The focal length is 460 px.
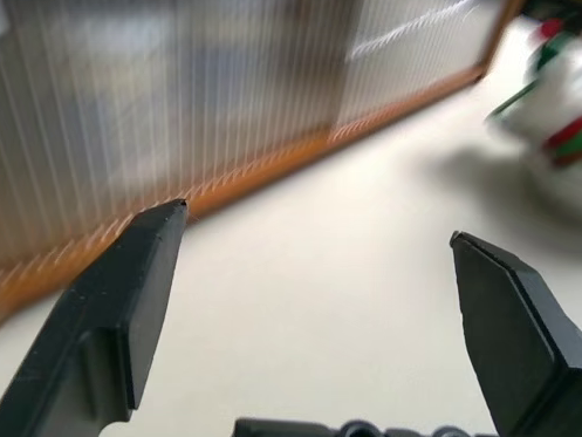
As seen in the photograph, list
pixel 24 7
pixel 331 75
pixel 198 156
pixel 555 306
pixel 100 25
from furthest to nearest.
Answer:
pixel 331 75 > pixel 198 156 > pixel 100 25 > pixel 24 7 > pixel 555 306

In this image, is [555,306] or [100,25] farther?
[100,25]

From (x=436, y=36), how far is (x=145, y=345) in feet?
1.09

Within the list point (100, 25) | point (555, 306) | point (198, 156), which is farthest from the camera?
point (198, 156)

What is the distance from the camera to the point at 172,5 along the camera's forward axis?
185 mm

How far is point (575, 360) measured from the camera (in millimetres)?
70

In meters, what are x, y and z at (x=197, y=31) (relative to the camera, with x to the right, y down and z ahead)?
(-0.041, -0.083, 0.200)

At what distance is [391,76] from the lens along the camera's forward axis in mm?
328

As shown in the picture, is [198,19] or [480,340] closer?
[480,340]

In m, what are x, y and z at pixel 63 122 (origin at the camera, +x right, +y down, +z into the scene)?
(-0.091, -0.039, 0.182)

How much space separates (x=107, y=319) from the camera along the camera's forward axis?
0.07 meters

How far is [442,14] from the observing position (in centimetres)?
32.7

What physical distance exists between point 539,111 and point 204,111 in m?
0.23

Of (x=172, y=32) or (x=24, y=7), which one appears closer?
(x=24, y=7)

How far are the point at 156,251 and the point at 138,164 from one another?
0.488 feet

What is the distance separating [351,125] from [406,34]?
0.07m

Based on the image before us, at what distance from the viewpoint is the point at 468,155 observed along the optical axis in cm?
35.6

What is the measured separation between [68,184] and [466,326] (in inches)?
6.80

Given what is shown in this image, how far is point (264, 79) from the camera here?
0.24 metres

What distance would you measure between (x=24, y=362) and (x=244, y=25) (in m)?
0.19

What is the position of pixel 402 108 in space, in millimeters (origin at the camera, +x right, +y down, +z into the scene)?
(89, -89, 366)

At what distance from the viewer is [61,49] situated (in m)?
0.17

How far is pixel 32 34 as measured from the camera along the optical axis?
156 mm
